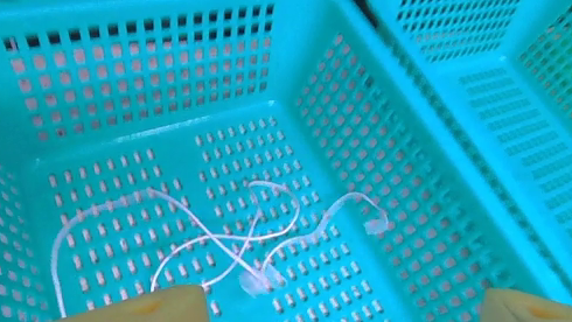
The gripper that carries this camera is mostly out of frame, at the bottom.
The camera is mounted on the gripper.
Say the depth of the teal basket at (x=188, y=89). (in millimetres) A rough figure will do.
Roughly 333 millimetres.
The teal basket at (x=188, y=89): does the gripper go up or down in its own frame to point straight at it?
Down.
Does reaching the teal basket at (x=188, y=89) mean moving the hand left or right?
Left.
